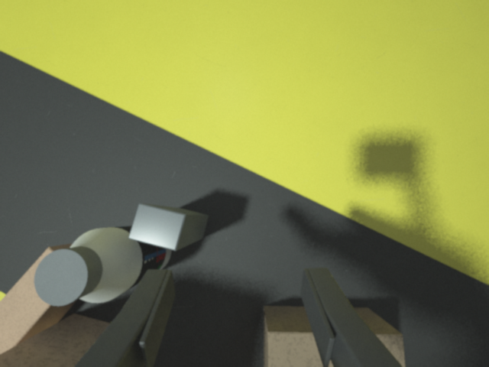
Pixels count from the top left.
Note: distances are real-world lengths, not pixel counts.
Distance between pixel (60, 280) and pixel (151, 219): 2.2 in
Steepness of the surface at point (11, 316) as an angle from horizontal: 0 deg
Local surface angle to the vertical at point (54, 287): 90 deg
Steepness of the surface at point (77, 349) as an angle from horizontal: 90 deg
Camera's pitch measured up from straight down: 8 deg
